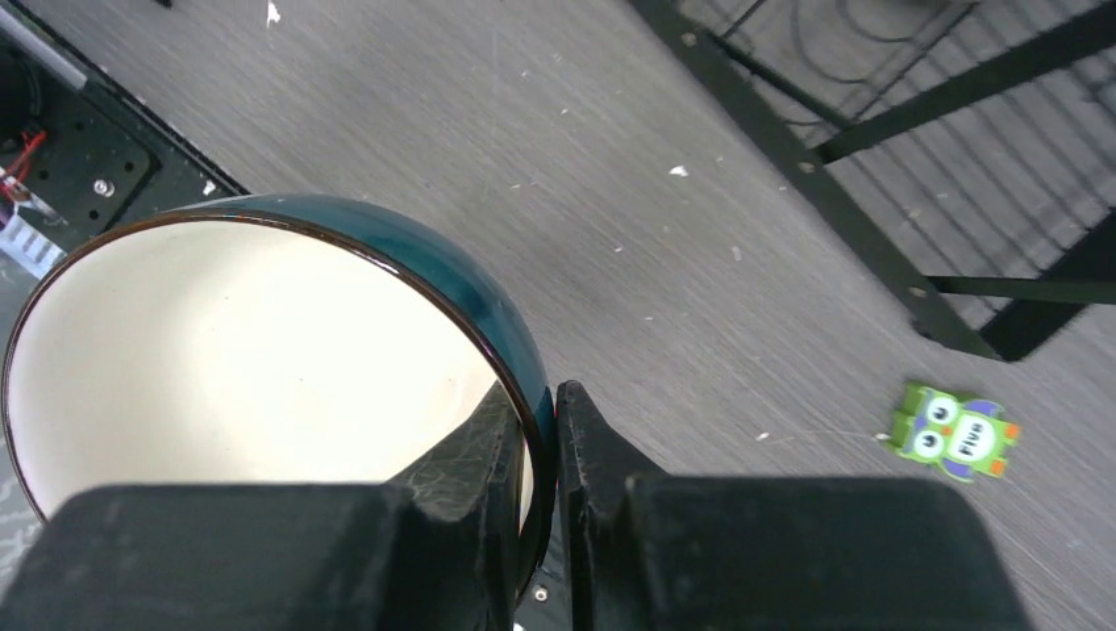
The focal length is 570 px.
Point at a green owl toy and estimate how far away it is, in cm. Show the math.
Location: (950, 434)
Endpoints: (940, 467), (965, 400)
Span in the image = √((965 - 940)² + (467 - 400)²) = 72 px
Physical span ≈ 4.6 cm
Distance from the camera = focal length × physical span / span in the image = 570 × 4.6 / 72 = 36.4 cm
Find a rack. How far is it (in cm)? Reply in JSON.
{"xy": [924, 108], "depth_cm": 21.4}
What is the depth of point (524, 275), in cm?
37.5
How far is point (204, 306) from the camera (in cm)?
13.7
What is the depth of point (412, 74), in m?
0.364
